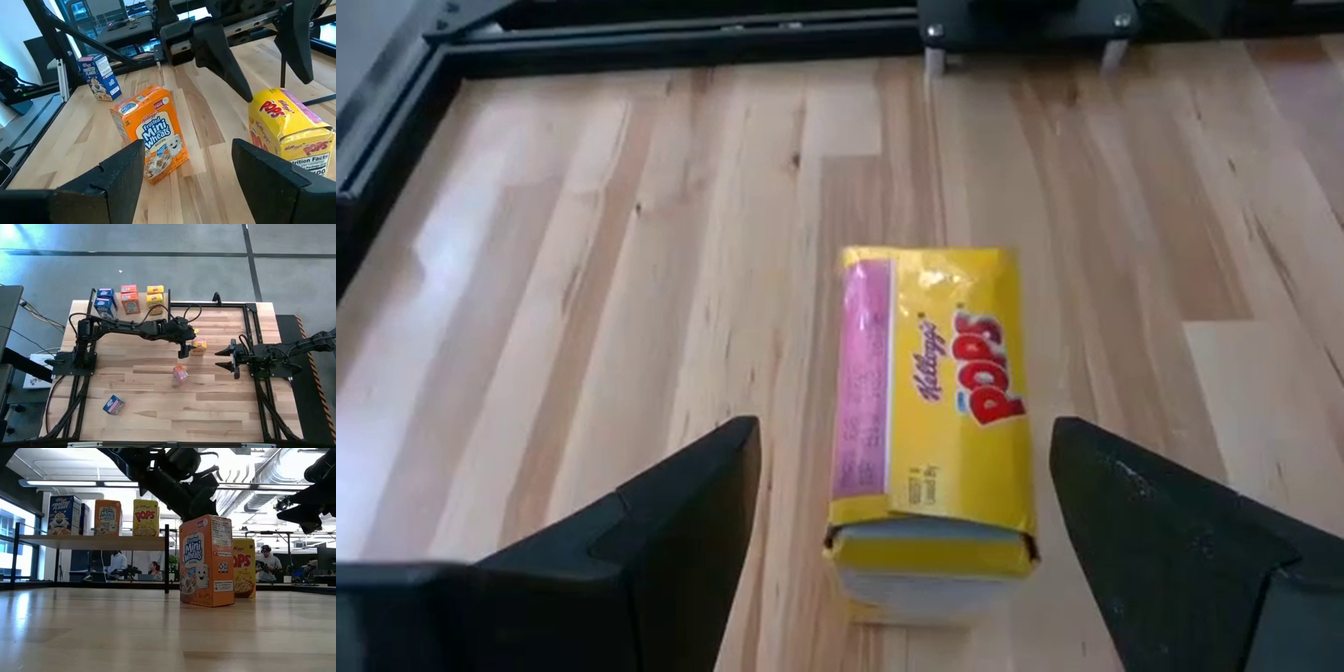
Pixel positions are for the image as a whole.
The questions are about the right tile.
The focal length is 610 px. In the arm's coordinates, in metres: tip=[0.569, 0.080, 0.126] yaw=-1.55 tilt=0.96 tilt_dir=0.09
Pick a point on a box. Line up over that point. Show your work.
Box: pixel (934, 420)
Going straight down, the gripper lands at: (914, 449)
Gap right in the picture ≈ 0.004 m
Gap up in the picture ≈ 0.006 m
Picture right, in the arm's axes = (cos(yaw), sin(yaw)) = (cos(-1.55), sin(-1.55)) = (0.021, -1.000)
Picture up, in the arm's axes = (-sin(yaw), cos(yaw)) = (1.000, 0.021)
Move = gap right · picture right + gap up · picture up = 0.004 · (0.021, -1.000) + 0.006 · (1.000, 0.021) = (0.006, -0.004) m
Target = tip + move = (0.569, 0.080) + (0.006, -0.004) = (0.575, 0.076) m
Length of the move = √(0.006² + (-0.004)²) = 0.007 m
Lined up already (within 0.02 m)? 0.007 < 0.02, so yes
